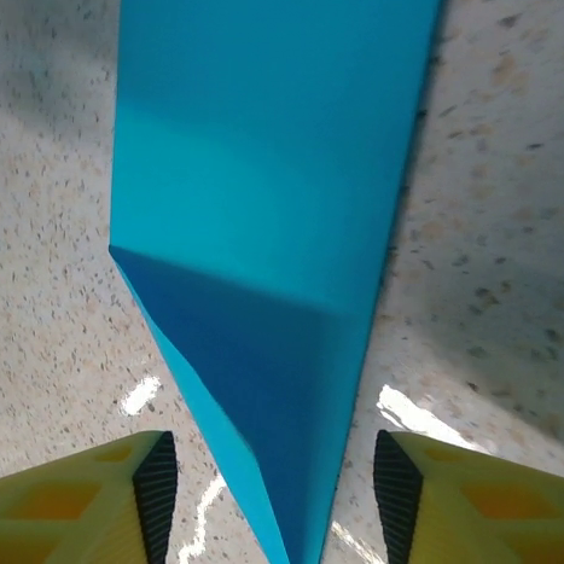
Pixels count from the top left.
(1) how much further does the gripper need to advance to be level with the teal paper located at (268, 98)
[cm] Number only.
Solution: 6.2
